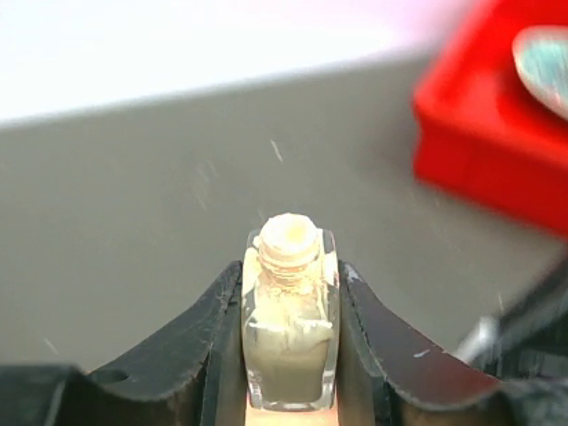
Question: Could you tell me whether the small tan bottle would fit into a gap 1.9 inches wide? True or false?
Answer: true

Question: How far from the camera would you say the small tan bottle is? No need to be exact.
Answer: 4 inches

